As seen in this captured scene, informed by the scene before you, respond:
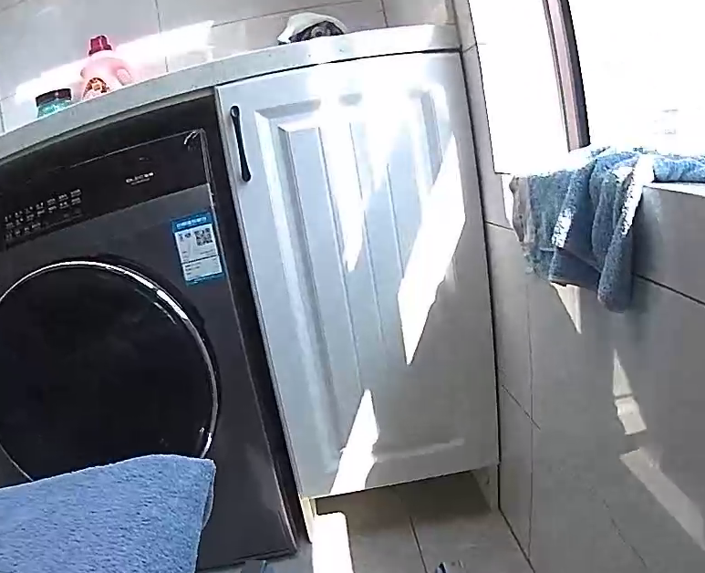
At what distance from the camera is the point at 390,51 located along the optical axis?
0.887 metres

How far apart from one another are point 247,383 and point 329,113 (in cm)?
47.9

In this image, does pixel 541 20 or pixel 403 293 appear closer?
pixel 541 20

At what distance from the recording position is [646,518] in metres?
0.495

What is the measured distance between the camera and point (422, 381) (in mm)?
1016

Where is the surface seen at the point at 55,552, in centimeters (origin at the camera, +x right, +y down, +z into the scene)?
(-26.7, 21.8, 40.4)

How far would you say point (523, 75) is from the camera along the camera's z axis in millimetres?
832

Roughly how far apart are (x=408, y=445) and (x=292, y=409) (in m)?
0.236

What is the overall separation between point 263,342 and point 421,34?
607mm

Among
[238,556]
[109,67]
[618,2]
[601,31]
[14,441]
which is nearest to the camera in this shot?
[618,2]

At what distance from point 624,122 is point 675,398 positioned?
46.1cm

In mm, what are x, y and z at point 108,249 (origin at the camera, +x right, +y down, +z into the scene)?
(-397, -78, 872)

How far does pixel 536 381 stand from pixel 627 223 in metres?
0.404

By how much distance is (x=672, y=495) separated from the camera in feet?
1.453

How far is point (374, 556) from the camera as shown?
101.2cm

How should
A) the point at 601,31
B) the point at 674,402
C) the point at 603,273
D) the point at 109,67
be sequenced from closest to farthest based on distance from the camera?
the point at 674,402 < the point at 603,273 < the point at 601,31 < the point at 109,67

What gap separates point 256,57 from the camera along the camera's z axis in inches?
34.22

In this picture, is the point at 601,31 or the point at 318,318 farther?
the point at 318,318

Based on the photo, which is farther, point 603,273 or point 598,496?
point 598,496

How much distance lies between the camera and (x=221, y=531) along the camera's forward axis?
1003 mm

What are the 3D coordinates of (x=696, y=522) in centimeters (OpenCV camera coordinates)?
(31.0, 18.9, 39.9)

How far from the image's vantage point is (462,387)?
3.358ft

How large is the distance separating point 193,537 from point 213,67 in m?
0.731
